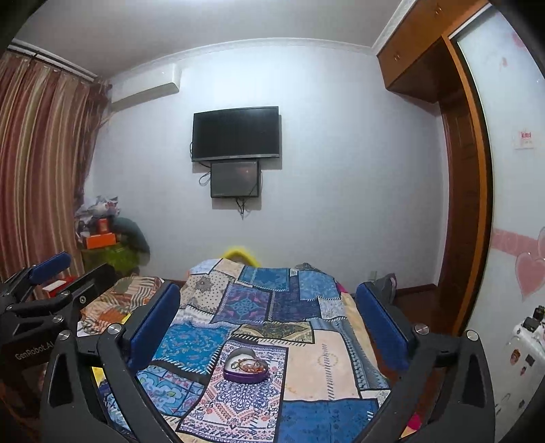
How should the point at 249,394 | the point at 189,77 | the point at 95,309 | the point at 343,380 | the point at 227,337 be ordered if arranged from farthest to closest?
the point at 189,77 → the point at 95,309 → the point at 227,337 → the point at 343,380 → the point at 249,394

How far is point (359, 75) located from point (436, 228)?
66.79 inches

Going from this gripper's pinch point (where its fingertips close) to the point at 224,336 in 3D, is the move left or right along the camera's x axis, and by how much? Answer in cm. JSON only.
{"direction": "left", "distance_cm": 12.5}

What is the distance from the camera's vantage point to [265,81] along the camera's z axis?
5.109ft

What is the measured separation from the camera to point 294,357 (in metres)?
0.46

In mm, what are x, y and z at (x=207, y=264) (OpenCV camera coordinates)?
(-300, 201, 1051)

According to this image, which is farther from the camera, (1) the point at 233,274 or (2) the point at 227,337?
(1) the point at 233,274

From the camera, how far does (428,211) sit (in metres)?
1.61

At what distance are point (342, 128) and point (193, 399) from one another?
6.288 ft

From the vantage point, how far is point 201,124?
157.0cm

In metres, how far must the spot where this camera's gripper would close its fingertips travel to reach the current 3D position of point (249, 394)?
0.37

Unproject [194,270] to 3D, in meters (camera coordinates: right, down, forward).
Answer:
(-0.351, 0.222, 0.975)

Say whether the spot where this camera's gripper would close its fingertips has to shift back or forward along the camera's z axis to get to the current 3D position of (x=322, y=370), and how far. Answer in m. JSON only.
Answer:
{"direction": "forward", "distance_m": 0.275}

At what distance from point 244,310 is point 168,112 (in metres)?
1.86

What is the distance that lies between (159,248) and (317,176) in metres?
1.58

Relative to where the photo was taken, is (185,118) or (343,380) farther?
(185,118)

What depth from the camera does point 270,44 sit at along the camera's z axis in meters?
1.49

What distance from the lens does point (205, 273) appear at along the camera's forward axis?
37.50 inches

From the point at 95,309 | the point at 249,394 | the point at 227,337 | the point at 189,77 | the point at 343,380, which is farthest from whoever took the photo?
the point at 189,77

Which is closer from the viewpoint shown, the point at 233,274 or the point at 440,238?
the point at 233,274

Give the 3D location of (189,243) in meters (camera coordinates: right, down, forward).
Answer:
(-0.680, 0.164, 1.796)

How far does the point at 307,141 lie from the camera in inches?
63.60

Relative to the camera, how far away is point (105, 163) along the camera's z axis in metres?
1.75

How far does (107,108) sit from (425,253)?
12.620ft

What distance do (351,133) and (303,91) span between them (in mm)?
561

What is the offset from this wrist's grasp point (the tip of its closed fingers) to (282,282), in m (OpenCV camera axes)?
(0.080, 0.247, 0.895)

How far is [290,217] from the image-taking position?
1713mm
